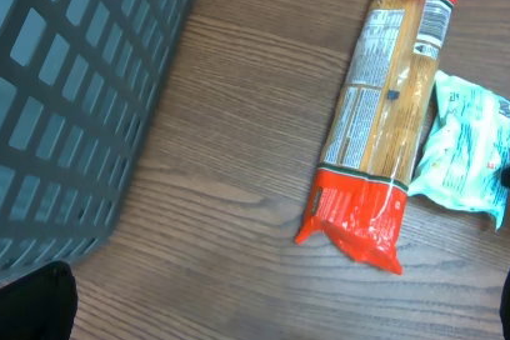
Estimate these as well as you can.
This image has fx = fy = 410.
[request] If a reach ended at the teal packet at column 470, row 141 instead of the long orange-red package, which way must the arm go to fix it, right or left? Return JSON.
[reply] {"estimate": "left"}
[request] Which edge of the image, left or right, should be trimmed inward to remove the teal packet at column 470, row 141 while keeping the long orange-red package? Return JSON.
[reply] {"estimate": "right"}
